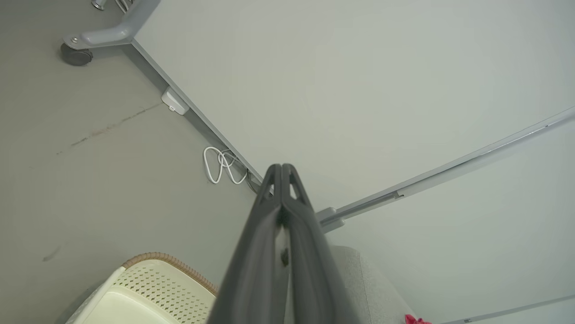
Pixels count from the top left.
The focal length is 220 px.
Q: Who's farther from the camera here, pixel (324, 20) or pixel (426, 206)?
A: Pixel (426, 206)
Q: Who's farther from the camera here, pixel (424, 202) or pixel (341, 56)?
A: Pixel (424, 202)
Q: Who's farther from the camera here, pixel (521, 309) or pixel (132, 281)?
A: Pixel (521, 309)
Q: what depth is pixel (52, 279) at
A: 338 mm
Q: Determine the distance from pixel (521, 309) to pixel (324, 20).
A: 1724 mm
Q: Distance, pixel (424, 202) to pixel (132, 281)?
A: 937 mm
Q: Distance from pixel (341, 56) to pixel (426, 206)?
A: 662 mm
